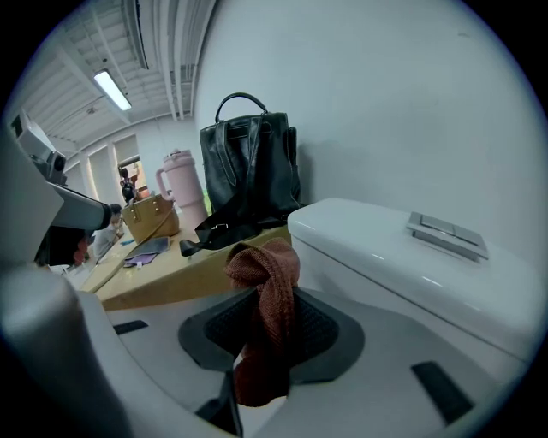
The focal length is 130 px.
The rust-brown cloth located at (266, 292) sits 8.9 cm from the camera.
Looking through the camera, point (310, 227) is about 14.9 cm away.
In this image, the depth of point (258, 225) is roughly 32.0 cm.
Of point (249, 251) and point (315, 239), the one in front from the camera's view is point (249, 251).
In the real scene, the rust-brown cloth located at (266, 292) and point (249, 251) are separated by 3.8 cm, point to point.
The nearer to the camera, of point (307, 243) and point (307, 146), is point (307, 243).
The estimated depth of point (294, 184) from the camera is 34.8 cm.
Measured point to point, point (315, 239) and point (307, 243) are 1.6 cm apart.
